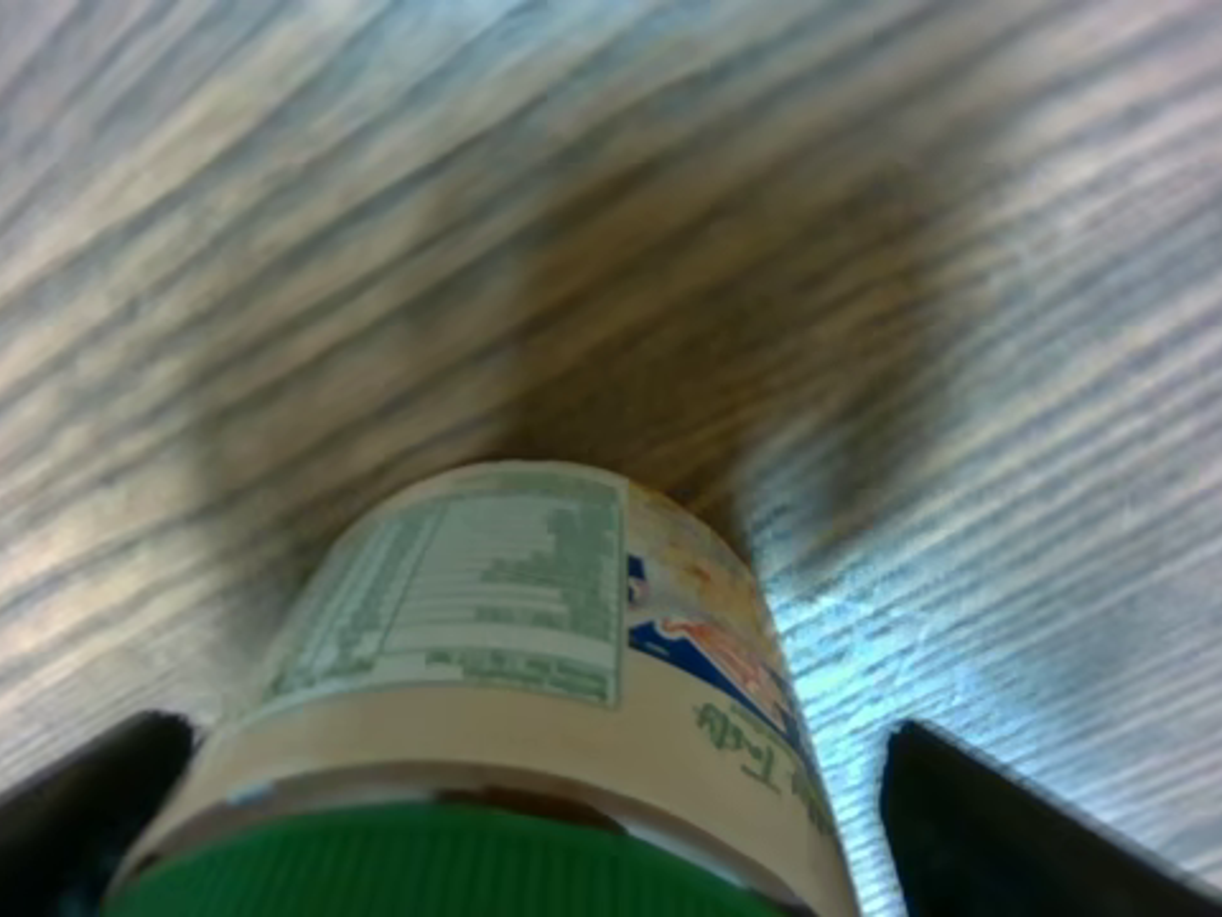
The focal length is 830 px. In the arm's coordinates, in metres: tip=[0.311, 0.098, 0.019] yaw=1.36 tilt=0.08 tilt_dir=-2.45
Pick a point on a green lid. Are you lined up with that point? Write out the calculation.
Green lid: pixel (413, 857)
Where the gripper would land: (551, 626)
Offset right in the picture: about -0.006 m
Offset up in the picture: about 0.022 m (measured in the arm's xy plane; from this camera angle, the point appears below the landing spot)
Picture right, in the arm's axes = (cos(yaw), sin(yaw)) = (cos(1.36), sin(1.36)) = (0.209, 0.978)
Picture up, in the arm's axes = (-sin(yaw), cos(yaw)) = (-0.978, 0.209)
Move = offset right * picture right + offset up * picture up = -0.006 * (0.209, 0.978) + 0.022 * (-0.978, 0.209) = (-0.023, -0.001) m
Target = tip + move = (0.311, 0.098) + (-0.023, -0.001) = (0.288, 0.097) m
Distance to move = sqrt((-0.023)^2 + (-0.001)^2) = 0.023 m
Lined up (within 0.02 m)? 0.023 >= 0.02, so no
